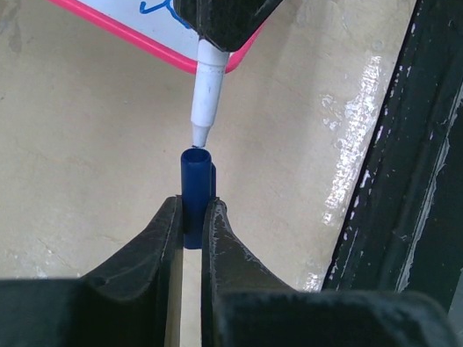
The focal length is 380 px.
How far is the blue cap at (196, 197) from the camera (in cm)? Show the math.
True size ≈ 1.2 cm
Edge pixels: (182, 198), (215, 197)
Apparent size = √((215 − 182)² + (198 − 197)²) = 33 px
Distance = focal length × true size ÷ apparent size = 380 × 1.2 ÷ 33 = 13.8 cm
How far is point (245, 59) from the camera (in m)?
0.378
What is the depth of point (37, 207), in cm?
36.7
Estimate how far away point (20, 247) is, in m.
0.364
